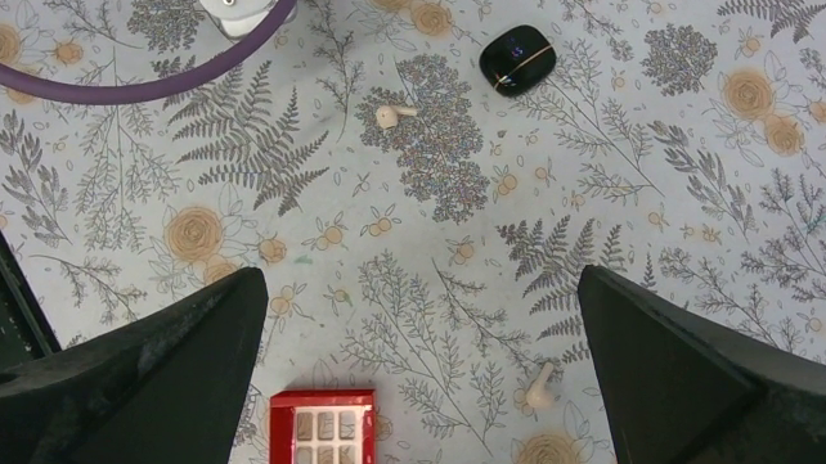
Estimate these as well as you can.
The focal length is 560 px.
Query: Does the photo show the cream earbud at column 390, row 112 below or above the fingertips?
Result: Above.
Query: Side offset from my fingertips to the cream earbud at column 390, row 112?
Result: Left: 2.4 cm.
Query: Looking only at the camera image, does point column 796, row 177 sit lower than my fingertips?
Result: No.
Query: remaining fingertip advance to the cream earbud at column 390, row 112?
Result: Around 23.0 cm.
